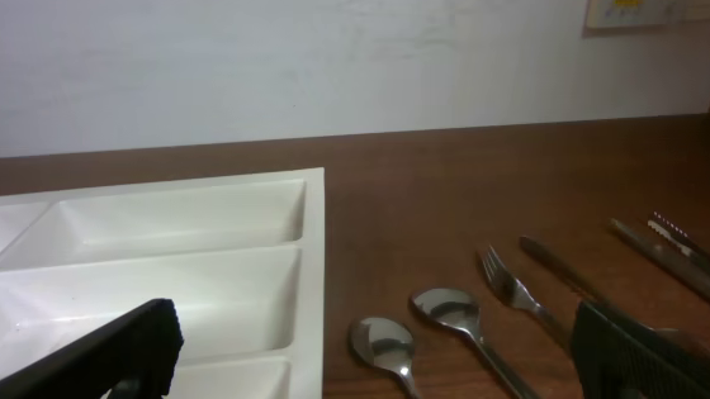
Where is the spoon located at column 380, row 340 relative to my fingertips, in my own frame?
0.7 centimeters right, 16.3 centimeters down, 14.5 centimeters forward
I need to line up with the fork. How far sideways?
10.9 centimeters right
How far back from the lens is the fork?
33.1 centimeters
